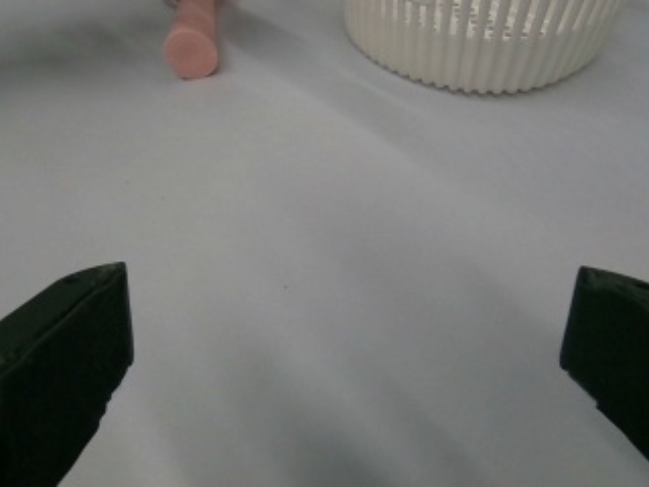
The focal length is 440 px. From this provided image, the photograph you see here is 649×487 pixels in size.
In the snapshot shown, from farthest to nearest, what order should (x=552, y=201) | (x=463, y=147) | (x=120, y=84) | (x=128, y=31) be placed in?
(x=128, y=31) > (x=120, y=84) > (x=463, y=147) > (x=552, y=201)

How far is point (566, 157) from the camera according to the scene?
0.655 ft

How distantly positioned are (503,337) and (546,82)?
5.62 inches

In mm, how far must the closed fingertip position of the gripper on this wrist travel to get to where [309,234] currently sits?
73

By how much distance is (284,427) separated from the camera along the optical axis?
13.8cm

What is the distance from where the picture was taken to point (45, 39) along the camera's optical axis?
316 mm

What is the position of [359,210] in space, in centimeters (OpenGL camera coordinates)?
(1.5, 1.4, -19.0)

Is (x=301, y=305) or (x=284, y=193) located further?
(x=284, y=193)

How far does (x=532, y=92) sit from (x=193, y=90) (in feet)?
0.610

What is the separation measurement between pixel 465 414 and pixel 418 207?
85 millimetres

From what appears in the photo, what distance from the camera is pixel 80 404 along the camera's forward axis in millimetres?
70

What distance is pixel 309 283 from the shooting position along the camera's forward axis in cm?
17.0

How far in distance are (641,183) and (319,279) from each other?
0.139 metres

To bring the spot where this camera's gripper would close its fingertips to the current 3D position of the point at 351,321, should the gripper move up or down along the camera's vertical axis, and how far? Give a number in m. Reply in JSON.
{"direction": "down", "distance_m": 0.019}

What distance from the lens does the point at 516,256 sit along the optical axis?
0.558 ft

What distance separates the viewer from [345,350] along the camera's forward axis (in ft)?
0.500

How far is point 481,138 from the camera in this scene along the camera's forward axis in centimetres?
21.1

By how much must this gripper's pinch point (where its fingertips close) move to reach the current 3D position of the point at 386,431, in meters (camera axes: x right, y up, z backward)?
(0.016, -0.049, -0.023)

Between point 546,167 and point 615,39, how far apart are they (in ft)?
0.380

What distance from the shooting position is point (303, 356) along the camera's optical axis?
0.499 feet

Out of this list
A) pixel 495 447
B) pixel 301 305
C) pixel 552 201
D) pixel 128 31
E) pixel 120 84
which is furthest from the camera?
pixel 128 31

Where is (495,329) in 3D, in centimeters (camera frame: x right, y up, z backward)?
(5.8, -2.9, -15.3)

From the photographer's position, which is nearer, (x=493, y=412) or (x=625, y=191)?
(x=493, y=412)

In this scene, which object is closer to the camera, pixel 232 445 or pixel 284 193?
pixel 232 445

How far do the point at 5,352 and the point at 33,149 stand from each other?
226 millimetres

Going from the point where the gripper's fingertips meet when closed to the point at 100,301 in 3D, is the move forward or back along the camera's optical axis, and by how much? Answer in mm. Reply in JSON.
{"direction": "back", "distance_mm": 37}

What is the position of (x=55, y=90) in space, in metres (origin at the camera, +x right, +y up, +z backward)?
(-0.173, 0.098, -0.272)
